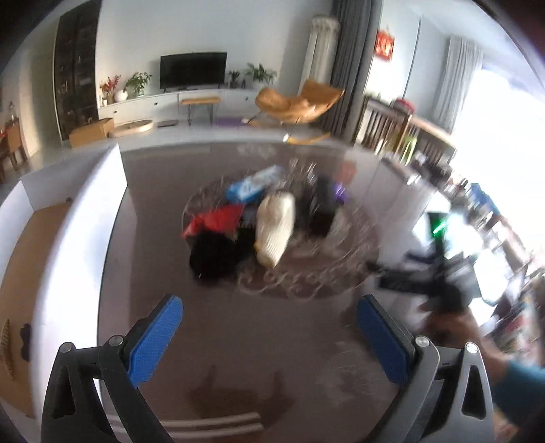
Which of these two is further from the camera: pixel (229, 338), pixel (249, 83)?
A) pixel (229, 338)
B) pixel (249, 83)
B

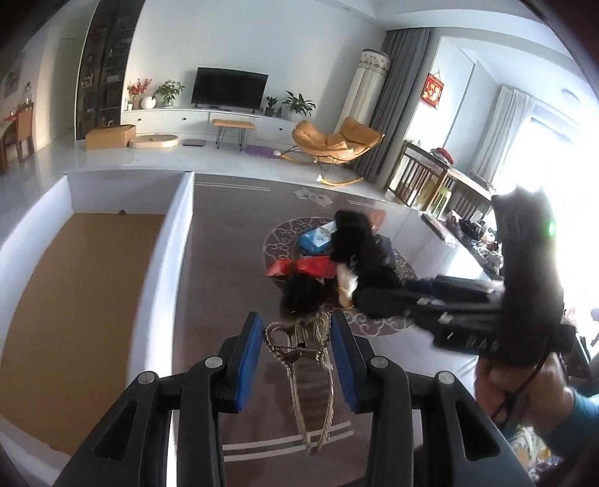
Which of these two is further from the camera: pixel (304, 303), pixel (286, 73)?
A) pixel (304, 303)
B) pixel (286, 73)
B

